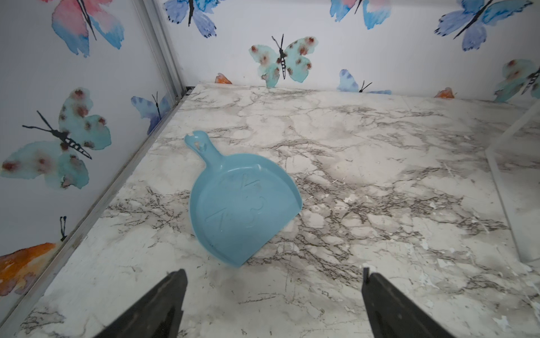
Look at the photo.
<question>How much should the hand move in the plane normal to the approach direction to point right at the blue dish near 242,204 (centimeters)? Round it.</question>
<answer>Left 4 cm, down 7 cm</answer>
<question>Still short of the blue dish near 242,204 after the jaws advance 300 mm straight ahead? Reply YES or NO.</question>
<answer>NO</answer>
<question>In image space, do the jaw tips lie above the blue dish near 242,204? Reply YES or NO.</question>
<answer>NO</answer>
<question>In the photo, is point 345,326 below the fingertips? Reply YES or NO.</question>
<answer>YES</answer>
